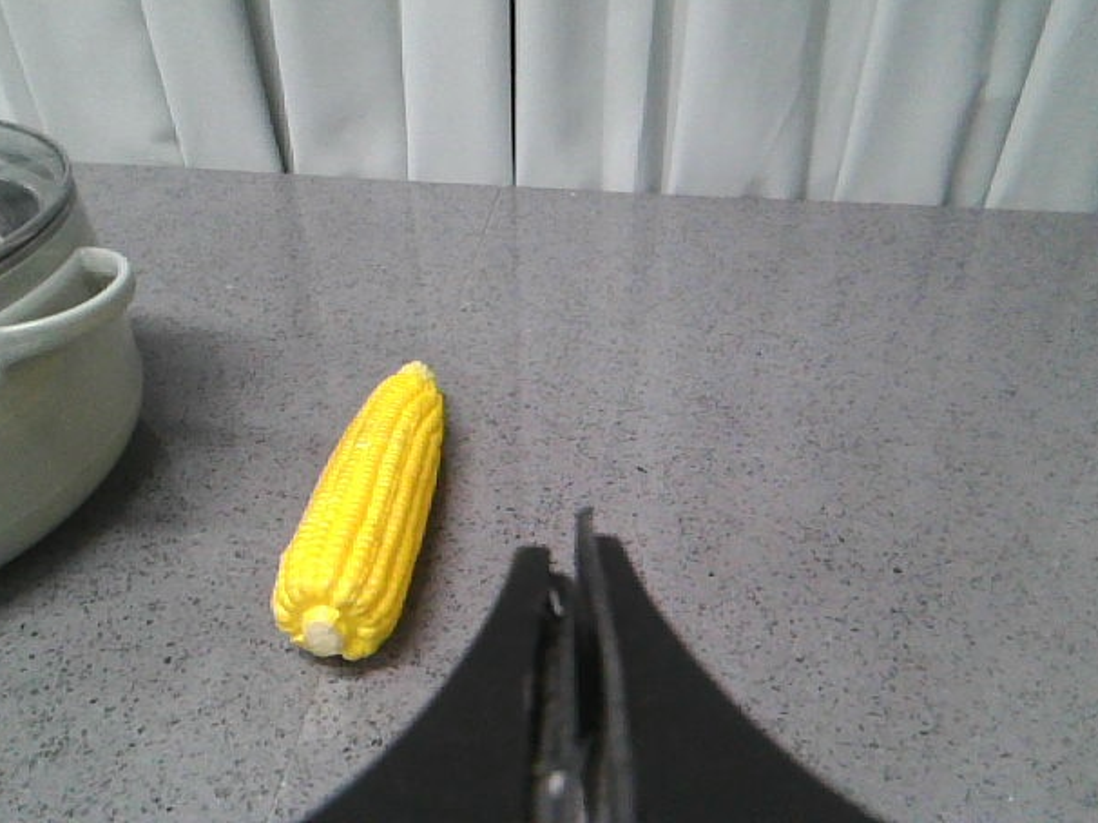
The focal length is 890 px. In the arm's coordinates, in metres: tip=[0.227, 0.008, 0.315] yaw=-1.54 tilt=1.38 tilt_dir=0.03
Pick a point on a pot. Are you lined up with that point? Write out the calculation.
Pot: pixel (58, 350)
Spot straight below the gripper: below the image
Gap right in the image ≈ -0.201 m
Gap up in the image ≈ 0.225 m
Image right, in the arm's axes = (cos(yaw), sin(yaw)) = (cos(-1.54), sin(-1.54)) = (0.031, -1.000)
Image up, in the arm's axes = (-sin(yaw), cos(yaw)) = (1.000, 0.031)
Move = gap right · image right + gap up · image up = -0.201 · (0.031, -1.000) + 0.225 · (1.000, 0.031) = (0.219, 0.208) m
New position = tip + move = (0.227, 0.008) + (0.219, 0.208) = (0.446, 0.216) m
Length of the move = √(0.219² + 0.208²) = 0.302 m
Lined up (within 0.02 m)? 0.302 ≥ 0.02, so no
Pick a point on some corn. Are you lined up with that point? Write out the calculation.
Corn: pixel (348, 561)
Spot straight below the gripper: below the image
Gap right in the image ≈ -0.084 m
Gap up in the image ≈ 0.166 m
Image right, in the arm's axes = (cos(yaw), sin(yaw)) = (cos(-1.54), sin(-1.54)) = (0.031, -1.000)
Image up, in the arm's axes = (-sin(yaw), cos(yaw)) = (1.000, 0.031)
Move = gap right · image right + gap up · image up = -0.084 · (0.031, -1.000) + 0.166 · (1.000, 0.031) = (0.163, 0.089) m
New position = tip + move = (0.227, 0.008) + (0.163, 0.089) = (0.390, 0.097) m
Length of the move = √(0.163² + 0.089²) = 0.186 m
Lined up (within 0.02 m)? 0.186 ≥ 0.02, so no
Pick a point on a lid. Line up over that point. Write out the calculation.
Lid: pixel (26, 174)
Spot straight below the gripper: below the image
Gap right in the image ≈ -0.254 m
Gap up in the image ≈ 0.330 m
Image right, in the arm's axes = (cos(yaw), sin(yaw)) = (cos(-1.54), sin(-1.54)) = (0.031, -1.000)
Image up, in the arm's axes = (-sin(yaw), cos(yaw)) = (1.000, 0.031)
Move = gap right · image right + gap up · image up = -0.254 · (0.031, -1.000) + 0.330 · (1.000, 0.031) = (0.322, 0.264) m
New position = tip + move = (0.227, 0.008) + (0.322, 0.264) = (0.549, 0.272) m
Length of the move = √(0.322² + 0.264²) = 0.416 m
Lined up to begin with (within 0.02 m)? 0.416 ≥ 0.02, so no
